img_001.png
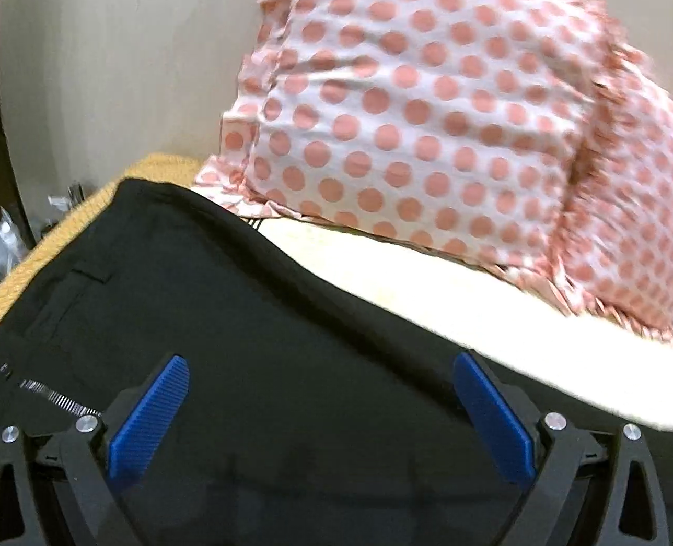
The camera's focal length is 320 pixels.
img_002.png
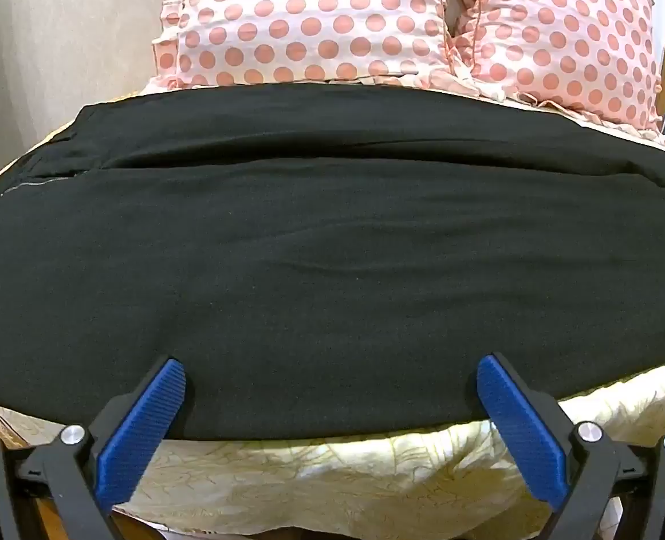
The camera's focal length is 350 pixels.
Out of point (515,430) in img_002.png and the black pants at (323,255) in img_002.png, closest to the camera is point (515,430) in img_002.png.
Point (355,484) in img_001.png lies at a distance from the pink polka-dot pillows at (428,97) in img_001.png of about 33.8 cm.
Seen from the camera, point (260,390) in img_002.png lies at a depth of 10.1 cm.
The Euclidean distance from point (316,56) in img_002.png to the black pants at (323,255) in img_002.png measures 39.1 cm.
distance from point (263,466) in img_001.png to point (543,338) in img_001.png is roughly 31.1 cm
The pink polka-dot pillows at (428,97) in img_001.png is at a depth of 28.5 cm.
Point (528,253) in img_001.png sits 35.7 cm from the camera.
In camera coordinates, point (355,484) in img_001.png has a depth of 15.8 cm.
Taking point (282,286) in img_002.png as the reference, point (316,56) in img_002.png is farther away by 28.3 cm.
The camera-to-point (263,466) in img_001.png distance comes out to 15.7 cm.
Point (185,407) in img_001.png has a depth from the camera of 17.2 cm.
